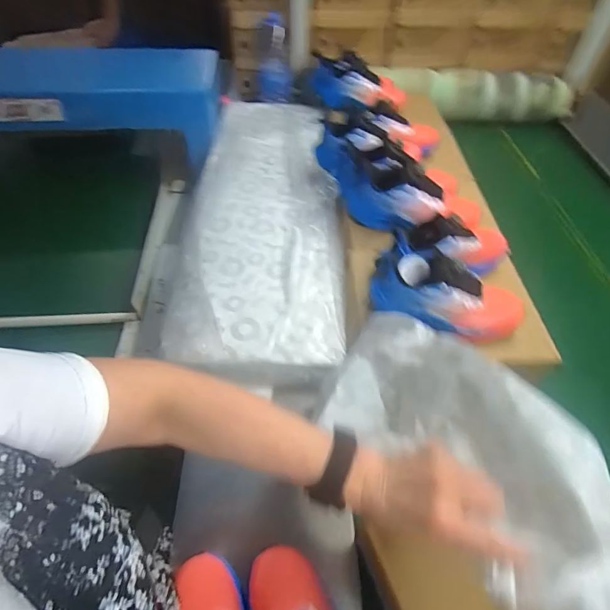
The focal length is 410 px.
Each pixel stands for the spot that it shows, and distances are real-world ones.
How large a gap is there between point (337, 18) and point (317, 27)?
0.06m

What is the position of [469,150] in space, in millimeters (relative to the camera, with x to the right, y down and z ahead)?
(494, -465, 1223)

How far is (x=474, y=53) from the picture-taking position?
127.9cm

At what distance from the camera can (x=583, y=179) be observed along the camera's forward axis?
1.15 meters

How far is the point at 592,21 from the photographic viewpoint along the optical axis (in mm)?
1218

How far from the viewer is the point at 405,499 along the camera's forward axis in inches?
12.79

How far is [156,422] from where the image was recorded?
0.33 meters

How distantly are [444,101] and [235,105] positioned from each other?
0.66m

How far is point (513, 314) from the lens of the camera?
2.018 ft

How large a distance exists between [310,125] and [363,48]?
408 millimetres

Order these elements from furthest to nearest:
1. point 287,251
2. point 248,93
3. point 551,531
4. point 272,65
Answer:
point 248,93
point 272,65
point 287,251
point 551,531

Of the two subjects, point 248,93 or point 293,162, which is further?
point 248,93

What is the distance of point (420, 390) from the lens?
1.578 feet

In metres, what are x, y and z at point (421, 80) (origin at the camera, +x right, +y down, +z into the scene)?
(0.368, -0.711, 1.286)

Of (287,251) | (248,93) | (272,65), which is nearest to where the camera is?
(287,251)

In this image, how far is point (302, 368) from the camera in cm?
63.0

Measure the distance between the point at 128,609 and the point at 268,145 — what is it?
99.7cm

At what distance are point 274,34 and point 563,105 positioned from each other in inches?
35.38

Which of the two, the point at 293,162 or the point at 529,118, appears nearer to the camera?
the point at 293,162

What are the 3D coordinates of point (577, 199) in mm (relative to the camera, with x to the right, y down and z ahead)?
(780, -302, 1167)

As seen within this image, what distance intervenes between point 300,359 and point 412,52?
1.11m

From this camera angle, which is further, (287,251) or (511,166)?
(511,166)

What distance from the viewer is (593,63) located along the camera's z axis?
1286 mm
